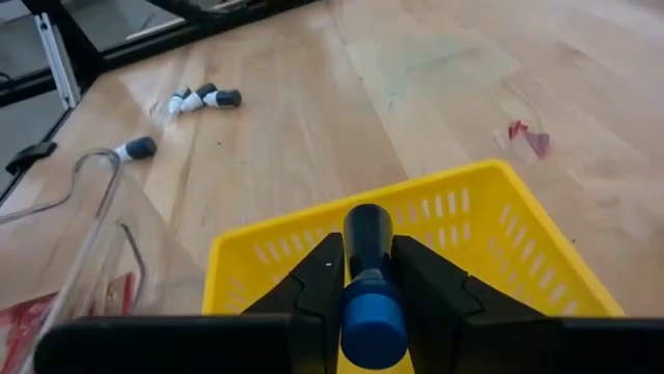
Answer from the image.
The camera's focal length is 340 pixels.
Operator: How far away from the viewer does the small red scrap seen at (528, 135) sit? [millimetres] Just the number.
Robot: 246
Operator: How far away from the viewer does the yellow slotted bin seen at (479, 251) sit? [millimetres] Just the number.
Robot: 189
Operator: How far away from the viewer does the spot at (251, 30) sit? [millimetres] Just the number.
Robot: 555
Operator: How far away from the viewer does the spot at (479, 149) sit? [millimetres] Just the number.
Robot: 249
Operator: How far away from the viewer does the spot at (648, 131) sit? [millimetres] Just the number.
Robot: 222
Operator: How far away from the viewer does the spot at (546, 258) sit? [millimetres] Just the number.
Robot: 135
